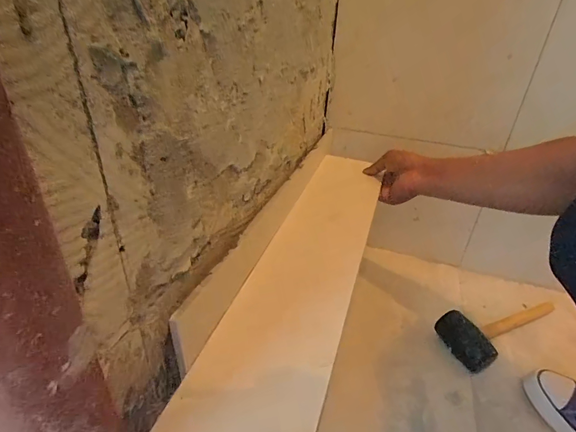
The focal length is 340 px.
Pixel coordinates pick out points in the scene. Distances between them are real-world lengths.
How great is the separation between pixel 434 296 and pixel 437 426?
0.907 ft

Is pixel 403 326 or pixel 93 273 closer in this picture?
pixel 93 273

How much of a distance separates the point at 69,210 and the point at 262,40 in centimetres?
28.9

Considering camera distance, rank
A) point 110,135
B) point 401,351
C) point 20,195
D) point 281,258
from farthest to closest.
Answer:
point 401,351 → point 281,258 → point 110,135 → point 20,195

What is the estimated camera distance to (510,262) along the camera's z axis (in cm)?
75.0

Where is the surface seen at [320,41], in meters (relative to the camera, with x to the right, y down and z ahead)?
(0.057, -0.306, 0.603)

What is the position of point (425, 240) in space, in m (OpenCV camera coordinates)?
(0.321, 0.056, 0.798)

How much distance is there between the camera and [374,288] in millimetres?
719

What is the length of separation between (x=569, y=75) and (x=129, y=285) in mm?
750

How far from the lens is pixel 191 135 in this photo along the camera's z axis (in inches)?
11.47

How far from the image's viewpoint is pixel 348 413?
50.2 centimetres

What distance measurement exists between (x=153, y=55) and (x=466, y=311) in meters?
0.725

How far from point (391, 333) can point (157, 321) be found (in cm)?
46.2

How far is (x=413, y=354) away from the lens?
602 millimetres

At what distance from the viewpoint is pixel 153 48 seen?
0.753ft

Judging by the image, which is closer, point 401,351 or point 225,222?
point 225,222

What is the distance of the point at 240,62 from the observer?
1.134ft

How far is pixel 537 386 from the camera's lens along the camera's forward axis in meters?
0.532

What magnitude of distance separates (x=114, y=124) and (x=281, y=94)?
0.994 ft

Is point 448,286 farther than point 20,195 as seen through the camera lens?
Yes

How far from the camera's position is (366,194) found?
611 millimetres

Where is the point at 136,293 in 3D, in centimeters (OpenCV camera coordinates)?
(-11.7, 6.0, 26.9)

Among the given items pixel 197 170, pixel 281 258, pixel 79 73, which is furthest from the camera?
pixel 281 258
